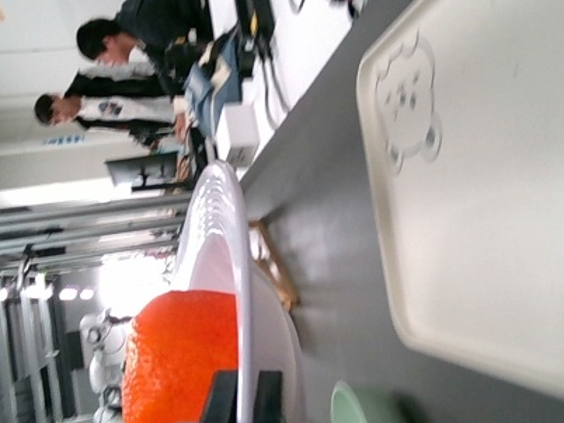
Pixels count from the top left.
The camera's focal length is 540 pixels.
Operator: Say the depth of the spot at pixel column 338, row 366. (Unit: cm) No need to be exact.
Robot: 75 centimetres.
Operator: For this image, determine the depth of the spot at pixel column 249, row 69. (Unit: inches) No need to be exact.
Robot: 44 inches.
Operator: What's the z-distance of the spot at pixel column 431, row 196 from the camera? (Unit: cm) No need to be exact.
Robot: 43 centimetres.
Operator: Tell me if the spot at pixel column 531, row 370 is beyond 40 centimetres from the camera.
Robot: No.
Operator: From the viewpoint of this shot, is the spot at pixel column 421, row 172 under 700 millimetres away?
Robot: Yes.
